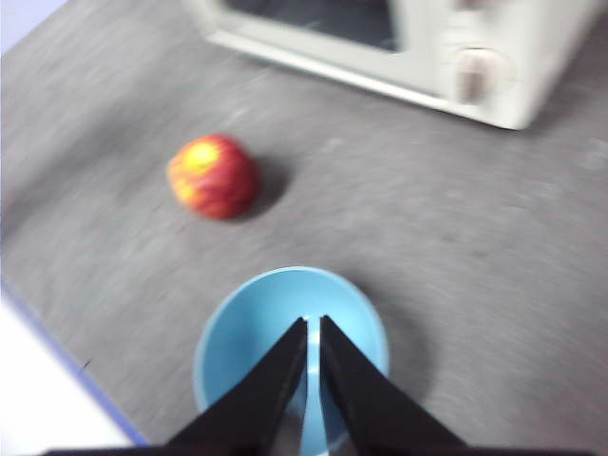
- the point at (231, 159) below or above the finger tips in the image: Above
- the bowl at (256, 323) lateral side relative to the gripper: Left
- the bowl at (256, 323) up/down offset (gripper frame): Down 10.8 cm
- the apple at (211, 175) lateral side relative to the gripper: Left
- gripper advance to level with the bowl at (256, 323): 16.3 cm
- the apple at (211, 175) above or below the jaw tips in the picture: Above
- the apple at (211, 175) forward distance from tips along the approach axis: 23.9 cm
